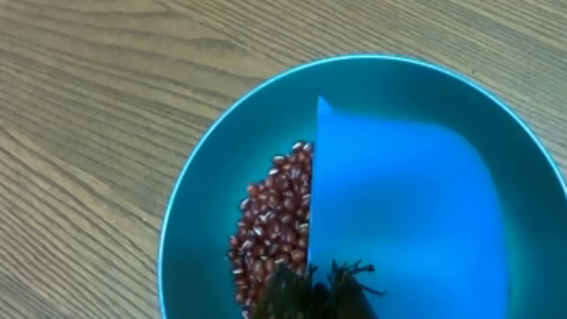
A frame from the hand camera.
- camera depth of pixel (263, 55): 34.7 cm
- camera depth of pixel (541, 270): 22.7 cm
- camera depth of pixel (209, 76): 34.9 cm
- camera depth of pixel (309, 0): 35.0 cm
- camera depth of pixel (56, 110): 36.0 cm
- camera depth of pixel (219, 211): 26.2 cm
